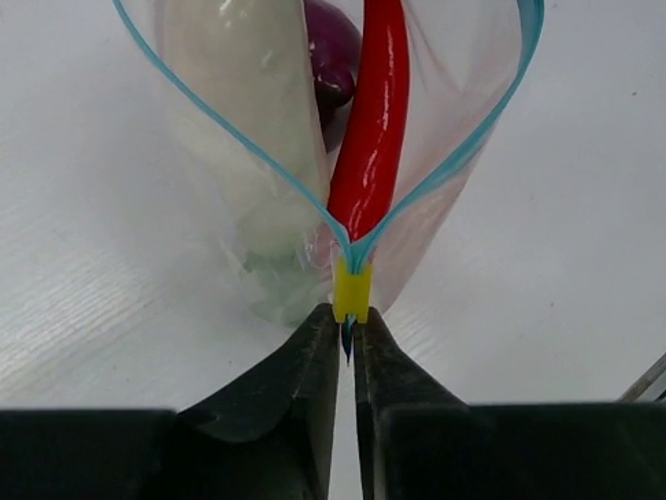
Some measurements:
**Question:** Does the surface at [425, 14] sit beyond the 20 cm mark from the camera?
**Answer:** yes

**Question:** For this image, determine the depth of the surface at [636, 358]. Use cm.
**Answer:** 34.0 cm

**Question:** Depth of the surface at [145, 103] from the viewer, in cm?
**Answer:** 28.6 cm

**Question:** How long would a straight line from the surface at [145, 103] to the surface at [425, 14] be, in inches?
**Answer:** 6.9 in

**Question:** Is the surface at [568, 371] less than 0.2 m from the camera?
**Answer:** no

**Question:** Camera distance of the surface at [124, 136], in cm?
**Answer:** 28.2 cm

